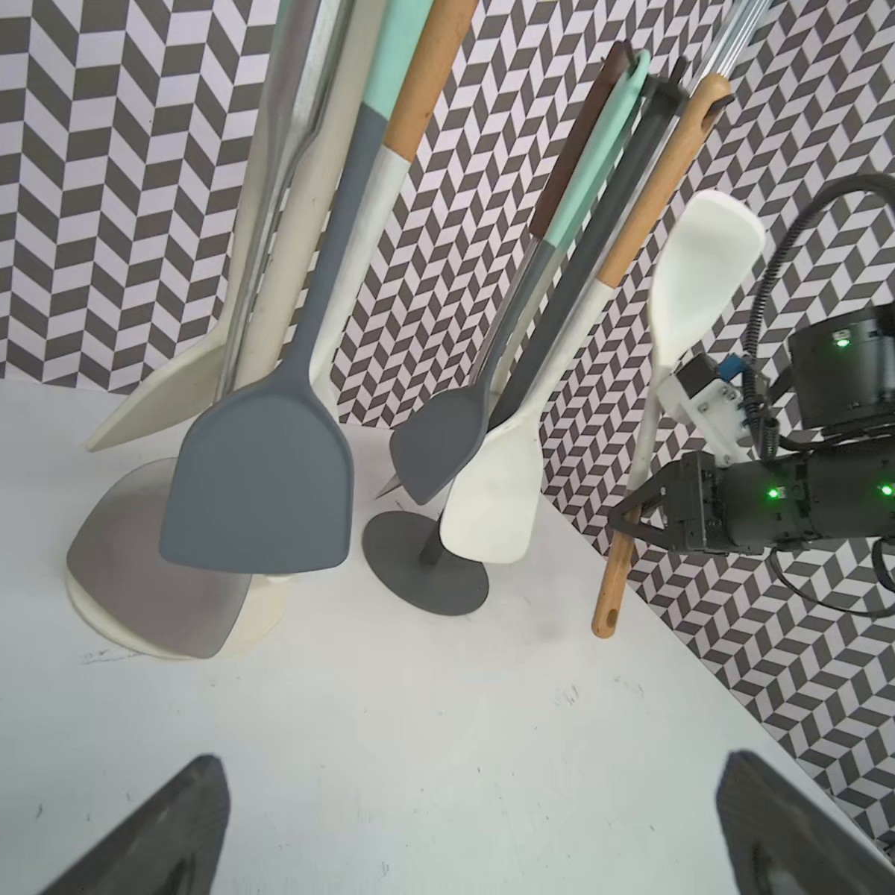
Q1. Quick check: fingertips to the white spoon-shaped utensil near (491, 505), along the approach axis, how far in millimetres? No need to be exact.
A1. 318 millimeters forward.

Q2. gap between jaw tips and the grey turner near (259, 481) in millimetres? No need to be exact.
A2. roughly 196 millimeters

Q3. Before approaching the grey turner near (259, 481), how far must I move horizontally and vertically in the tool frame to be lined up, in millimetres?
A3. 97 millimeters left, then 30 millimeters down.

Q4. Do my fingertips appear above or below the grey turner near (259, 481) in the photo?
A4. Below.

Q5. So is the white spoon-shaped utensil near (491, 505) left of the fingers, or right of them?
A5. Right!

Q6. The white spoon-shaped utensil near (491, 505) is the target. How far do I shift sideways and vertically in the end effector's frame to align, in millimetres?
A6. 40 millimeters right, then 129 millimeters down.

